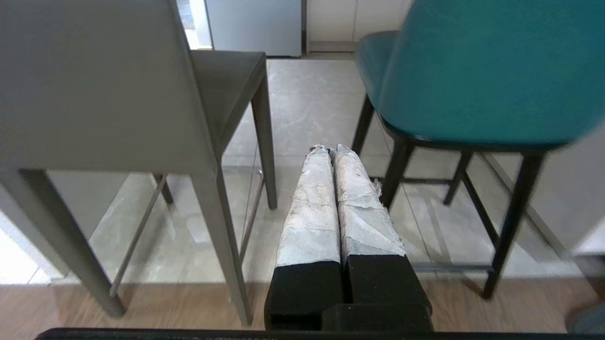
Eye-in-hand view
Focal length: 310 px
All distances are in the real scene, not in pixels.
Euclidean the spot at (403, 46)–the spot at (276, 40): 75.0 inches
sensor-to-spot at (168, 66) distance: 13.4 inches
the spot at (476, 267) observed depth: 32.1 inches
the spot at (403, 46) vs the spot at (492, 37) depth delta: 2.9 inches
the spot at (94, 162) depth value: 17.8 inches
